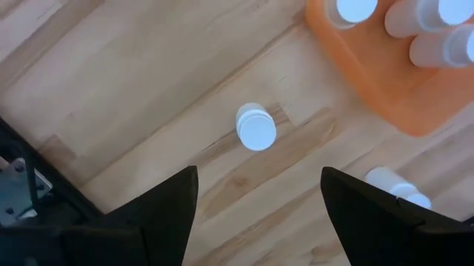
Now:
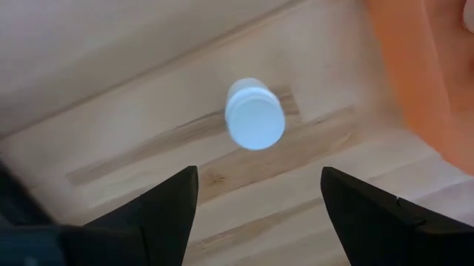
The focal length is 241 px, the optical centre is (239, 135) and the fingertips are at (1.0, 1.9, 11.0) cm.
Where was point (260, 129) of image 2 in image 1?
[261, 136]
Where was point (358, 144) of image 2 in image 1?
[341, 132]
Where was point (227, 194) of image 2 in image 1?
[251, 192]
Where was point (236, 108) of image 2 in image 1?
[242, 126]
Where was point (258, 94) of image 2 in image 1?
[255, 114]
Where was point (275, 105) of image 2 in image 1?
[268, 119]
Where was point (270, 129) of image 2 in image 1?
[267, 134]
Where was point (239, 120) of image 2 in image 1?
[246, 135]
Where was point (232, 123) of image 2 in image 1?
[242, 138]
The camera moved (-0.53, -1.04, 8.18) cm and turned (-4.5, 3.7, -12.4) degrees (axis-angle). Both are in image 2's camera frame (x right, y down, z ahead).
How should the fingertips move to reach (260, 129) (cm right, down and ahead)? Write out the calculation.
Same point in image 1: (261, 136)
Lens distortion: small
With the camera's turn undone = (261, 136) rotated by (4.5, -3.7, 12.4) degrees = (247, 120)
Shift in x = 247 - 260 = -13 px
Pixels from centre = 247 - 239 = 8 px
Depth = (focal length × move right - pixels from centre × move ahead) / shift = (241 × (-0.53) - 8 × 8.18) / (-13) = (-127.73 - 65.44) / (-13) = -193.17 / (-13) = 14.9 cm
Right of the camera = (x - centre x) × depth / focal length = (260 - 239) × 14.9 / 241 = 1.3 cm
Down from the camera = (y - centre y) × depth / focal length = (129 - 135) × 14.9 / 241 = -0.4 cm
From the fingertips = (right, down, depth) - fingertips = (1.3, -0.4, 14.9) - (1.0, 1.9, 11.0) = (0.3, -2.3, 3.9) cm
Would the fingertips close on that exact spot? no
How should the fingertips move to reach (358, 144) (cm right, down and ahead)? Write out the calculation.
Same point in image 1: (341, 132)
Lens distortion: small
With the camera's turn undone = (341, 132) rotated by (4.5, -3.7, 12.4) degrees = (324, 133)
Shift in x = 324 - 358 = -34 px
Pixels from centre = 324 - 239 = 85 px
Depth = (focal length × move right - pixels from centre × move ahead) / shift = (241 × (-0.53) - 85 × 8.18) / (-34) = (-127.73 - 695.3) / (-34) = -823.03 / (-34) = 24.2 cm
Right of the camera ≈ 12.1 cm
Down from the camera ≈ 0.9 cm
From the fingertips = (right, down, depth) - fingertips = (12.1, 0.9, 24.2) - (1.0, 1.9, 11.0) = (11.1, -1.0, 13.2) cm
Would the fingertips close on that exact spot? no
